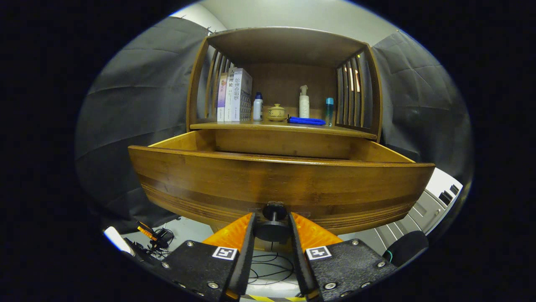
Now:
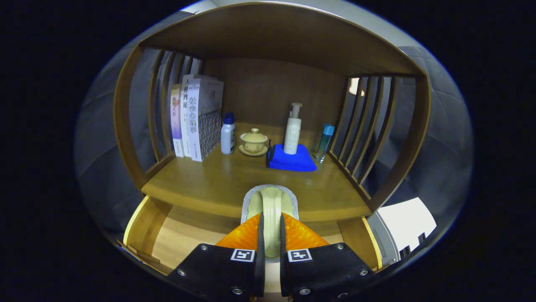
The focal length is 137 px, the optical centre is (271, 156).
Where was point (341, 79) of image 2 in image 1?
[332, 70]
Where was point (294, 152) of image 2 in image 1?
[307, 117]
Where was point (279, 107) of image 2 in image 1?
[292, 93]
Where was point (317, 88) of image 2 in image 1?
[316, 78]
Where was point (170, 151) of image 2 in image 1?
[214, 116]
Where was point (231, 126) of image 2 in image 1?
[260, 100]
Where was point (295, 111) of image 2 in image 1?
[303, 91]
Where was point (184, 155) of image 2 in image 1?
[224, 120]
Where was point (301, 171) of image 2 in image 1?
[314, 124]
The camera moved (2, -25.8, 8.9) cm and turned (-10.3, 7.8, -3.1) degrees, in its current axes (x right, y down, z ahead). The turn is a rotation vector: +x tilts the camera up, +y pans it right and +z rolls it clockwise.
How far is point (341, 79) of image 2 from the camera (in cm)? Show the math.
Match in image 1: (332, 70)
Lens distortion: too large to triangulate
Estimated depth: about 38.0 cm
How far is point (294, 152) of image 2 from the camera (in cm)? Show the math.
Match in image 1: (307, 117)
Lens distortion: too large to triangulate
Estimated depth: about 43.2 cm
